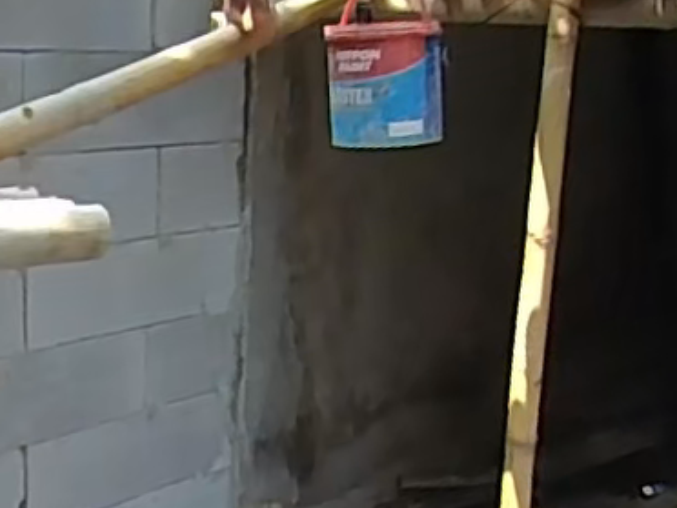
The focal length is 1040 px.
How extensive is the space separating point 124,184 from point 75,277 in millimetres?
232

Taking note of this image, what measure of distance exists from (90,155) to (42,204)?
101.1 centimetres

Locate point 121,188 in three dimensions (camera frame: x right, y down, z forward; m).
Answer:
(-0.482, -0.145, 2.299)

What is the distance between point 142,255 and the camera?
7.821 feet

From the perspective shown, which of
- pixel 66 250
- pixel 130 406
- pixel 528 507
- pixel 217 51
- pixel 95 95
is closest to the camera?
pixel 66 250

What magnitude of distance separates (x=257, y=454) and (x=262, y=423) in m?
0.092

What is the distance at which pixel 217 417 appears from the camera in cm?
263.5

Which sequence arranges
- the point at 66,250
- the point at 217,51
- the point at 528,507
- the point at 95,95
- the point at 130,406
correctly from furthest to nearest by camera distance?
the point at 130,406 > the point at 528,507 > the point at 217,51 > the point at 95,95 > the point at 66,250

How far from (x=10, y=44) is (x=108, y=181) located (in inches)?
14.53

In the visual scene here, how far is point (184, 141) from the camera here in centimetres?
238.7

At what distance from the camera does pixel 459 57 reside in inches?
113.29

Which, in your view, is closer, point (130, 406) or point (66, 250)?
point (66, 250)

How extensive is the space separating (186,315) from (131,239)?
0.782 feet

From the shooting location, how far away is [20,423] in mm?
2213

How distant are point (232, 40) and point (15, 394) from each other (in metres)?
0.926

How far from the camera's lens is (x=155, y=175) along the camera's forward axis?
235.9 centimetres

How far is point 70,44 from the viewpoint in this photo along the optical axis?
6.894ft

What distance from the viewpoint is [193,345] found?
2.511m

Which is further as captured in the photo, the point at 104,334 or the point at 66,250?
the point at 104,334

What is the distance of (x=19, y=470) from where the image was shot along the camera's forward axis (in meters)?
2.209

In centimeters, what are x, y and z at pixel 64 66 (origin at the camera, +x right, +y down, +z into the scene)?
(-55.7, -38.1, 210.0)

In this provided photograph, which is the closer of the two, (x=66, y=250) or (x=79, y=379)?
(x=66, y=250)

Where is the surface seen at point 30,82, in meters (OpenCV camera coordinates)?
(-0.616, -0.342, 2.063)
